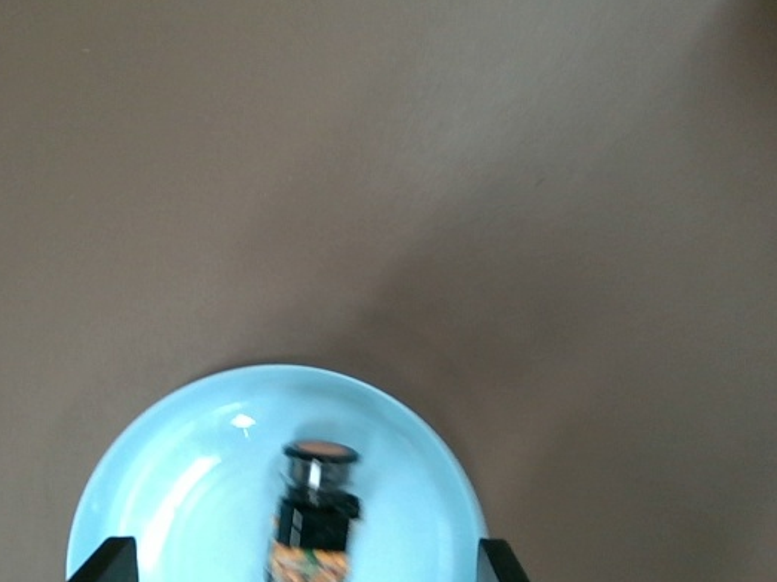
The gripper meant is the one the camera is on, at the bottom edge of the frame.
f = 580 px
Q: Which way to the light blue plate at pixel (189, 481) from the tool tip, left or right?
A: left
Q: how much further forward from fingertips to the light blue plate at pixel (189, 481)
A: ~100 mm
